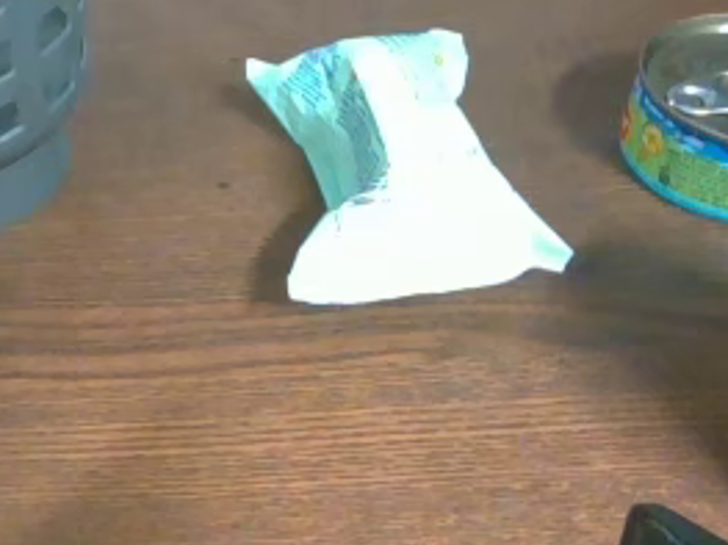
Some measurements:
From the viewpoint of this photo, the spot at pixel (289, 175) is 13.2 inches away.
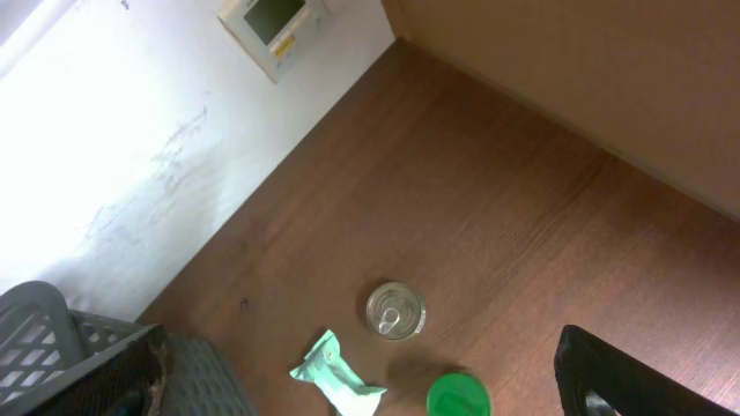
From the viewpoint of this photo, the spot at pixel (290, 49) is 21.3 inches away.
